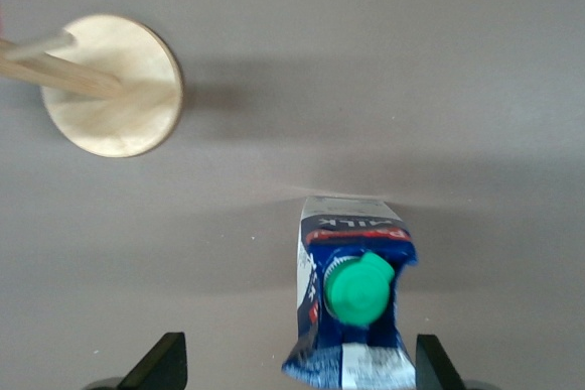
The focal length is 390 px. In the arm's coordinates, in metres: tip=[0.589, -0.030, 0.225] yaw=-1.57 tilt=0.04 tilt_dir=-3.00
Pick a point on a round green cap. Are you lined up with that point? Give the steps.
Round green cap: pixel (356, 286)
Spot straight below the gripper: (304, 322)
Offset right in the image ≈ 0.026 m
Offset up in the image ≈ 0.023 m
Image right, in the arm's axes = (cos(yaw), sin(yaw)) = (cos(-1.57), sin(-1.57)) = (0.001, -1.000)
Image up, in the arm's axes = (-sin(yaw), cos(yaw)) = (1.000, 0.001)
Move = offset right × image right + offset up × image up = 0.026 × (0.001, -1.000) + 0.023 × (1.000, 0.001) = (0.023, -0.026) m
Target = tip + move = (0.589, -0.030) + (0.023, -0.026) = (0.612, -0.056) m
Distance to move = √(0.023² + (-0.026)²) = 0.035 m
Lined up (within 0.02 m)? 0.035 ≥ 0.02, so no
